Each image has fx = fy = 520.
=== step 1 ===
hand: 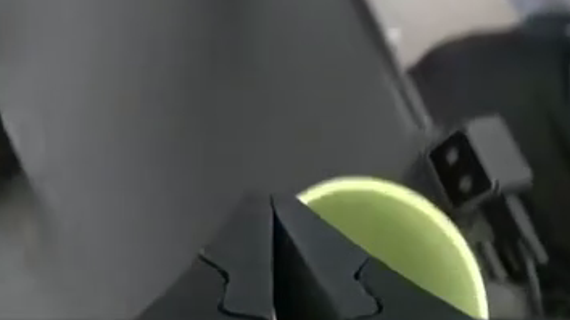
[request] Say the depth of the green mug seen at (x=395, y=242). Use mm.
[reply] 228 mm
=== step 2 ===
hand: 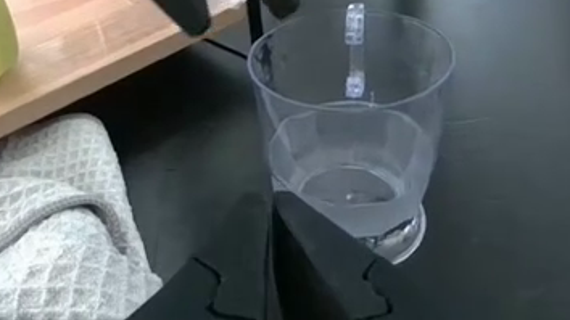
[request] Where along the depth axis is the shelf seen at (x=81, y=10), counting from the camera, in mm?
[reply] 348 mm
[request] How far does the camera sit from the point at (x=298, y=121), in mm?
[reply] 179 mm
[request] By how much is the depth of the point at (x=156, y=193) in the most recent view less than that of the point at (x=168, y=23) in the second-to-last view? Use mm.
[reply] 98 mm
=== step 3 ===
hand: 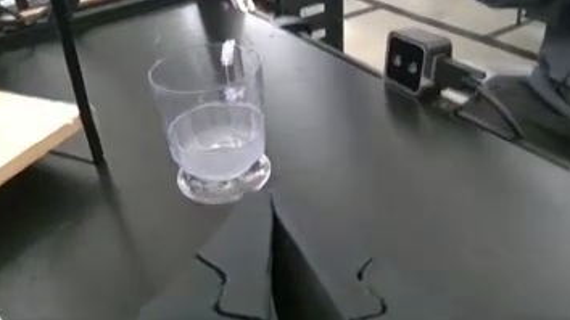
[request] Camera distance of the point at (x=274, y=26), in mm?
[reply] 629 mm
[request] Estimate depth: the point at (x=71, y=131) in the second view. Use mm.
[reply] 278 mm
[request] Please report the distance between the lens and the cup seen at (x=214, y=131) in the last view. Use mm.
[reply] 324 mm
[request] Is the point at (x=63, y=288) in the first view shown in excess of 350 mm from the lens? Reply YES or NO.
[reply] NO
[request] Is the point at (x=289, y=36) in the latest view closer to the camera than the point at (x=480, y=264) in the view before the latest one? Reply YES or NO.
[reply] NO
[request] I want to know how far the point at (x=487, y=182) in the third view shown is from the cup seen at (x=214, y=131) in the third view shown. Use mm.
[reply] 178 mm
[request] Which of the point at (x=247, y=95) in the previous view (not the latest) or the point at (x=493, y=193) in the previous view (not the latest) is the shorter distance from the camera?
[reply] the point at (x=493, y=193) in the previous view (not the latest)
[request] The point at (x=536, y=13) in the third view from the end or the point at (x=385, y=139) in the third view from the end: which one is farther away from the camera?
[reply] the point at (x=536, y=13) in the third view from the end
